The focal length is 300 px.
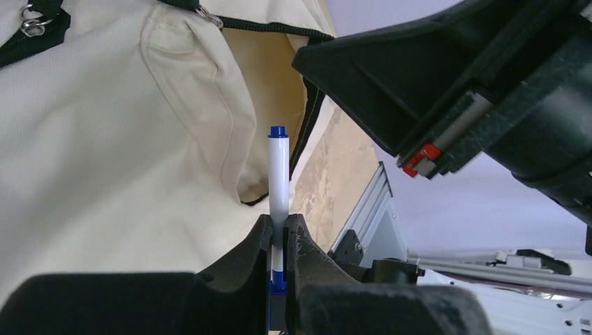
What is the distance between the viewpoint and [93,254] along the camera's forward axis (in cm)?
24.7

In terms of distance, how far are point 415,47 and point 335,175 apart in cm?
42.0

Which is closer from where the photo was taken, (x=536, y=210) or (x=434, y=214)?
(x=536, y=210)

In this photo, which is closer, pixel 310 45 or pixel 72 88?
pixel 310 45

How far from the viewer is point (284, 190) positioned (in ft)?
0.425

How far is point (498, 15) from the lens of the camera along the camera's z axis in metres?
0.116

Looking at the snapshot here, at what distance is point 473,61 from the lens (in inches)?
4.83

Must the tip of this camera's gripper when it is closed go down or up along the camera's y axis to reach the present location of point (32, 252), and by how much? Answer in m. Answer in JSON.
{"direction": "down", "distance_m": 0.035}

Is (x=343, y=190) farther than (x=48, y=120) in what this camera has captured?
Yes

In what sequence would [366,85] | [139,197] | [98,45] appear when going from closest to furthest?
[366,85] → [98,45] → [139,197]

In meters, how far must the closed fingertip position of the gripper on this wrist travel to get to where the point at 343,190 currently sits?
0.434

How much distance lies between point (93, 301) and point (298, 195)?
1.430 ft

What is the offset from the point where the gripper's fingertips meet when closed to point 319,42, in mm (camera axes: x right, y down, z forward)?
(18, -96, 18)

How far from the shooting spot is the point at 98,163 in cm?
25.2

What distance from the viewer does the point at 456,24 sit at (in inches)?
4.82

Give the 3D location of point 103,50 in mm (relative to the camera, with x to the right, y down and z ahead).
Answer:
(-163, -99, 246)

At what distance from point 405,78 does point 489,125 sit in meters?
0.045

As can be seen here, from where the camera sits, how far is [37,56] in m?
0.215

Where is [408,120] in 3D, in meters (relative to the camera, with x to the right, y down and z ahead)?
(0.055, -0.026, 0.154)

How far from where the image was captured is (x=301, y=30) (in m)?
0.165

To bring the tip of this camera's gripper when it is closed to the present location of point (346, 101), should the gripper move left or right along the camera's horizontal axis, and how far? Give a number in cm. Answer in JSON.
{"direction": "right", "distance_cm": 3.4}

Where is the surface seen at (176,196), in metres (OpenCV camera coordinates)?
(-0.126, 0.026, 0.303)

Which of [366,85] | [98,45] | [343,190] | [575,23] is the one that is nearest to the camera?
[575,23]

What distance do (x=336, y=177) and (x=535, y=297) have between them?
32.7cm

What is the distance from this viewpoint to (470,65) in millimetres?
122

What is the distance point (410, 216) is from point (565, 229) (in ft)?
0.969

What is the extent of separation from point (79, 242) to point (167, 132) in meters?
0.121
